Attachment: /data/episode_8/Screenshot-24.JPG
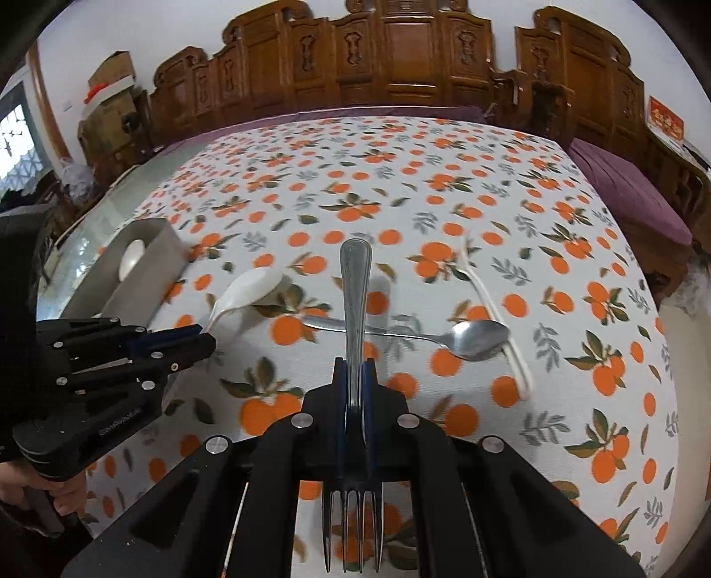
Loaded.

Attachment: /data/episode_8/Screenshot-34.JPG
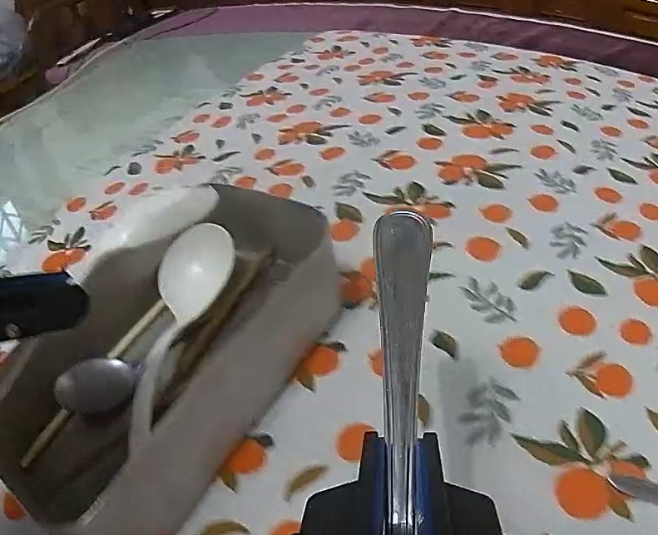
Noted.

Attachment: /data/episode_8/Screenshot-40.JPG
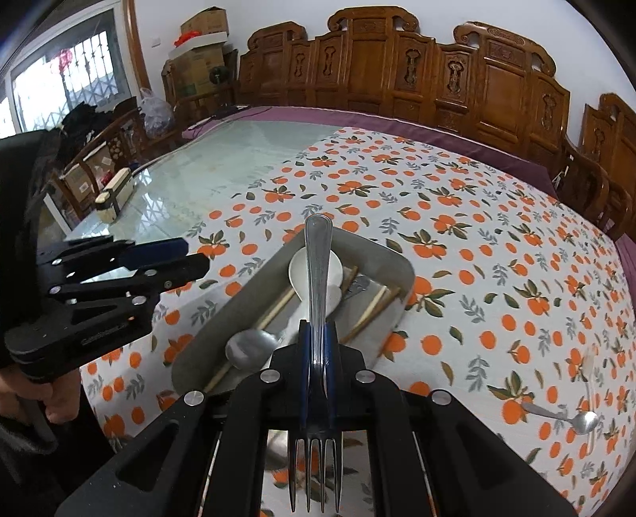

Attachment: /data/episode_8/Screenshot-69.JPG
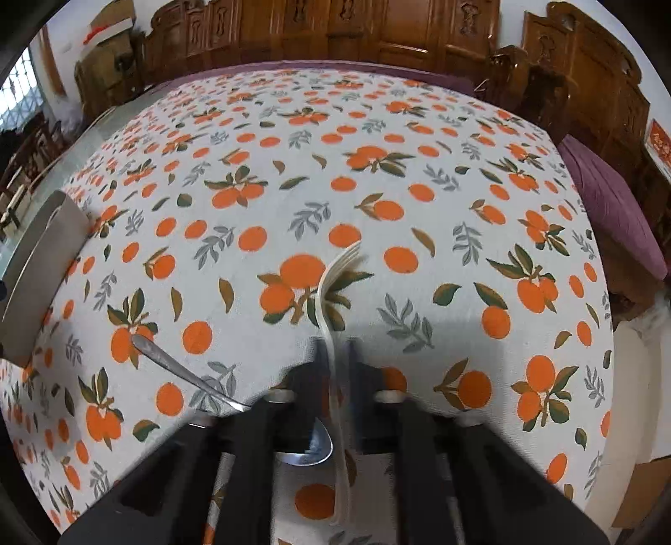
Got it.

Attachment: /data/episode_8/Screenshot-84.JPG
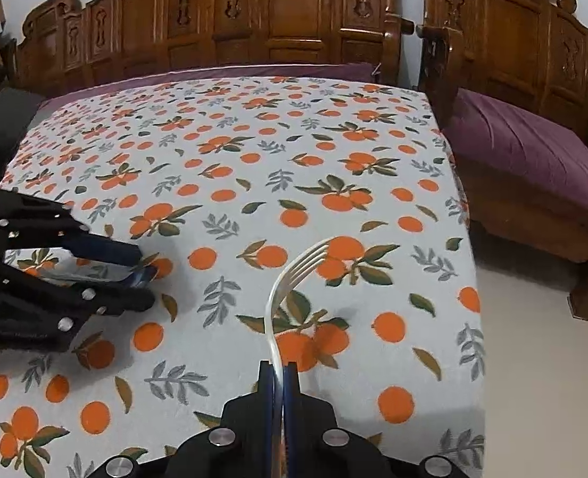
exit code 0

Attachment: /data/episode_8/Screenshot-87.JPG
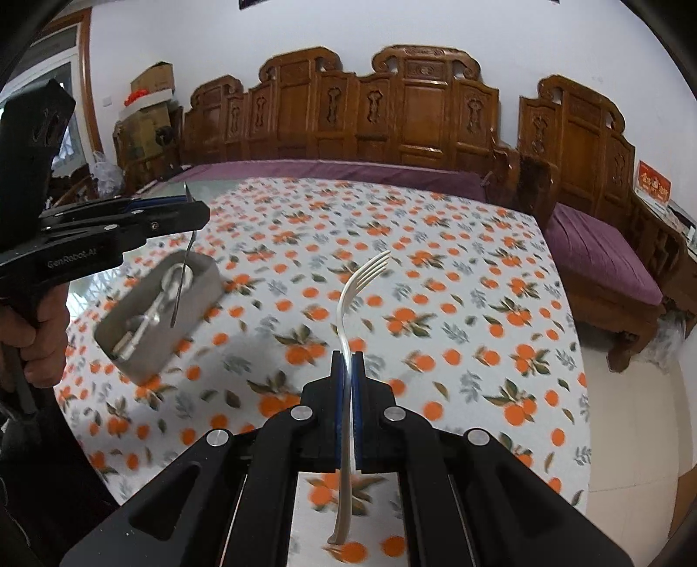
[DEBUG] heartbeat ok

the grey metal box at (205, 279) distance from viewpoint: 33 cm.
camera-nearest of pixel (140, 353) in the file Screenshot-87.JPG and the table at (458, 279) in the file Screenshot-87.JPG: Pixel (140, 353) in the file Screenshot-87.JPG.
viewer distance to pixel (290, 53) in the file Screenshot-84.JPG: 109 cm.
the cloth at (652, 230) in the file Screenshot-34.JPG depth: 30 cm.
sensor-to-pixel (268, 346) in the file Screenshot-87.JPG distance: 30 cm.
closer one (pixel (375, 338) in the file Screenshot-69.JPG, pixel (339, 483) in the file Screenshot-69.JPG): Pixel (339, 483) in the file Screenshot-69.JPG.
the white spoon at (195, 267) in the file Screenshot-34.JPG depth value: 31 cm.
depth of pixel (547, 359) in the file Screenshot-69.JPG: 12 cm.
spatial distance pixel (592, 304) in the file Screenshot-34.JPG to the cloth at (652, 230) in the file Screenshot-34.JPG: 9 cm.
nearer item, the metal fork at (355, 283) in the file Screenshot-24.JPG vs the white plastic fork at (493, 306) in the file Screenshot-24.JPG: The metal fork.
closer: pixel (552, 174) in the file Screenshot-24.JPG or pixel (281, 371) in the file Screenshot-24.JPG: Pixel (281, 371) in the file Screenshot-24.JPG.
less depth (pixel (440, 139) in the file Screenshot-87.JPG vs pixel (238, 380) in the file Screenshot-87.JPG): Pixel (238, 380) in the file Screenshot-87.JPG.
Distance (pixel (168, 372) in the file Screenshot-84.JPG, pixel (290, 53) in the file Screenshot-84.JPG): 120 cm.
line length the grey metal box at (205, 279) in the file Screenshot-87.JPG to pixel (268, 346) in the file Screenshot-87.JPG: 13 cm.
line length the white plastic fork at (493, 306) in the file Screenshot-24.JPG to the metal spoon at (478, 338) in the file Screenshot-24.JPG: 4 cm.
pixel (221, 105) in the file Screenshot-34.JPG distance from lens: 56 cm.
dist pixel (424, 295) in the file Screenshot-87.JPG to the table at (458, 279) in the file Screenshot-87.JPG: 7 cm.
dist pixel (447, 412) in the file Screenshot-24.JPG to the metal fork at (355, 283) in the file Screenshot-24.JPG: 9 cm.
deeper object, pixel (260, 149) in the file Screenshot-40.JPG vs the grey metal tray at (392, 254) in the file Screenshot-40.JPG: Pixel (260, 149) in the file Screenshot-40.JPG.
